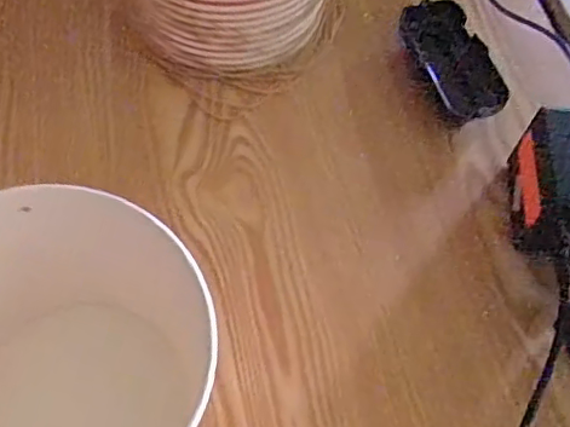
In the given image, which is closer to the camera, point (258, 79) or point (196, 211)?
point (196, 211)

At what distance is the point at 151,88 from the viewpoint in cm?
53.8

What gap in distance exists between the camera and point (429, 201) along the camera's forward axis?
0.510 metres

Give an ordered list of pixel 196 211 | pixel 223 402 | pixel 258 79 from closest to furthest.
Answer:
1. pixel 223 402
2. pixel 196 211
3. pixel 258 79

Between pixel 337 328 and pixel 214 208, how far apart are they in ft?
0.400

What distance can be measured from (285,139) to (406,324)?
0.543 feet

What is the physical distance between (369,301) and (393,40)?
0.227 meters

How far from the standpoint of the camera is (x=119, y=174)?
50.1 cm

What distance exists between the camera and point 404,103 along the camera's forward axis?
550 millimetres

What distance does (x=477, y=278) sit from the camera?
48.3 centimetres

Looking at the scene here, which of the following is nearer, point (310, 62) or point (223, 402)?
point (223, 402)

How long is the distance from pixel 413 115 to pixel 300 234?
139 mm

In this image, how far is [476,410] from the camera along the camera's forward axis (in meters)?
0.441

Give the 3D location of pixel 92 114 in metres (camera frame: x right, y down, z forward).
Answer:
(-0.149, -0.077, 0.525)

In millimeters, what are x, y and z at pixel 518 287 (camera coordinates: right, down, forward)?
(158, 50, 476)

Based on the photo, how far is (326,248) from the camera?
485mm

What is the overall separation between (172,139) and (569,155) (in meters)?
0.277

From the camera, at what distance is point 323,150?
1.722ft

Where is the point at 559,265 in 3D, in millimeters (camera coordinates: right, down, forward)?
(180, 35, 462)

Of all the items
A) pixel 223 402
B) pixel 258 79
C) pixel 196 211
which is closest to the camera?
pixel 223 402

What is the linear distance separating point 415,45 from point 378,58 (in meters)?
0.031

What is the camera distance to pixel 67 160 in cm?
50.2

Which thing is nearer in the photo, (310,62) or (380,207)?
(380,207)
